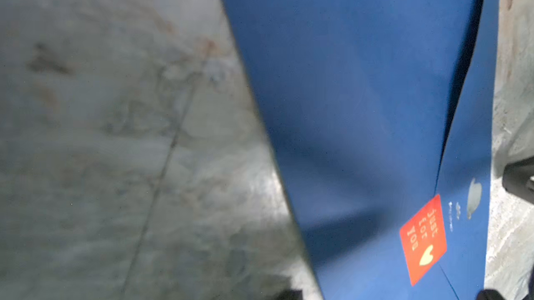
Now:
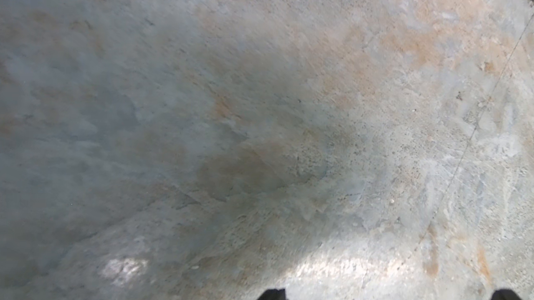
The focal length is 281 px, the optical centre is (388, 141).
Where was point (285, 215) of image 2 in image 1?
out of view
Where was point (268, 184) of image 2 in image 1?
out of view
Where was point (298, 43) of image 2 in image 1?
out of view
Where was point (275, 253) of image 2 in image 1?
out of view
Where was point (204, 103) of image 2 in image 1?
out of view
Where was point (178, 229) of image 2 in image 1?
out of view
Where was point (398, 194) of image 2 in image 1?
out of view
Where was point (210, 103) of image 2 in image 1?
out of view
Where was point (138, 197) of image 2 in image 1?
out of view
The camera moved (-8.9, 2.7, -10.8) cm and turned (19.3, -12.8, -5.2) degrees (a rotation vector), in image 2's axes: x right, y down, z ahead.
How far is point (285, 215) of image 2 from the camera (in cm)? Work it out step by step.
Match in image 1: out of view, so can't triangulate
Depth ~ 13.2 cm
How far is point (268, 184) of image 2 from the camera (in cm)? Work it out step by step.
Match in image 1: out of view, so can't triangulate
Depth ~ 12.9 cm
